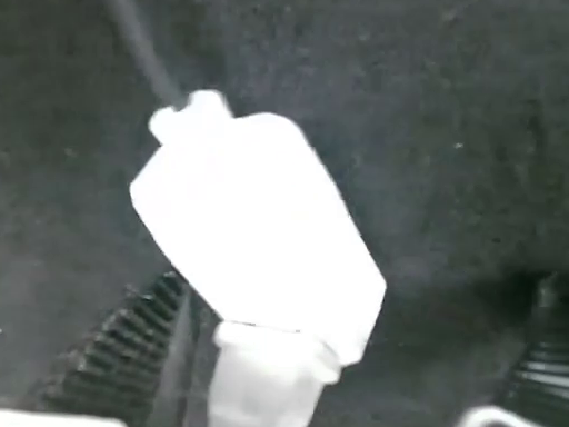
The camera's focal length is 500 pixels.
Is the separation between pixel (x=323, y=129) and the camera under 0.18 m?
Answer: Yep.
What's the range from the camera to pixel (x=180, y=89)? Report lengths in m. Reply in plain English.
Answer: 0.095 m.
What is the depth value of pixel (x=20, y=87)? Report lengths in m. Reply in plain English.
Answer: 0.097 m from the camera.
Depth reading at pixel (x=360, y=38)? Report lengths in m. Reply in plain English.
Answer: I'd estimate 0.087 m.
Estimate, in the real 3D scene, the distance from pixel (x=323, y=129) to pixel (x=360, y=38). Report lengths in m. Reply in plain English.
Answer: Best guess: 0.018 m.
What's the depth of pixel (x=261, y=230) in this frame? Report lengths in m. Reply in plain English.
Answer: Around 0.094 m.
